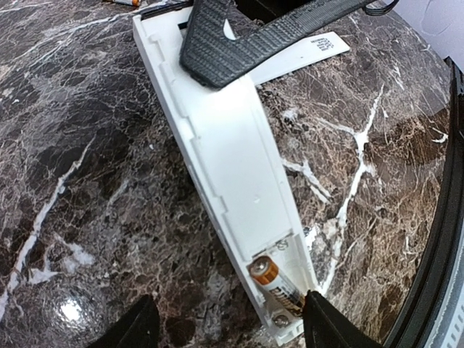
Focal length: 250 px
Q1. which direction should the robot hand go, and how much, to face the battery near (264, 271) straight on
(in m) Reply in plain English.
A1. I'd say 0.012m to the right and 0.020m up.

